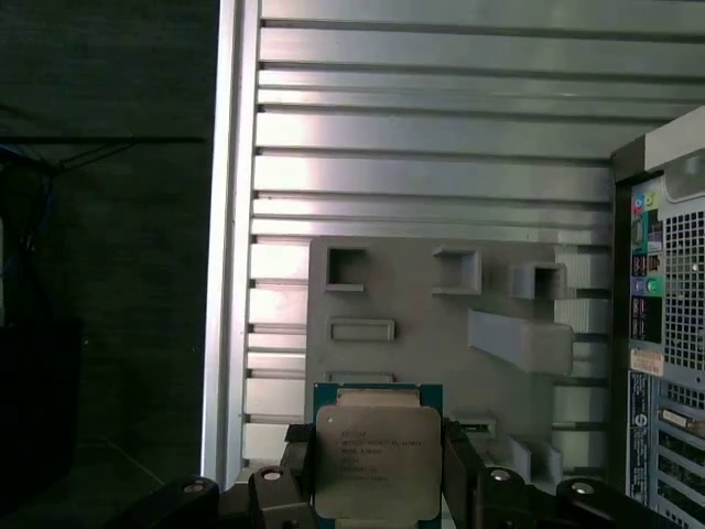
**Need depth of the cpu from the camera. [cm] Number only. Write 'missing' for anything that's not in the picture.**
14.7

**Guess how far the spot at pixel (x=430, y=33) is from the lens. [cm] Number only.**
40.1

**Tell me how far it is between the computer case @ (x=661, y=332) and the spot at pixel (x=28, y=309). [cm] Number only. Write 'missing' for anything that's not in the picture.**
144.0

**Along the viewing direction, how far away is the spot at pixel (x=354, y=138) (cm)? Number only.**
39.7

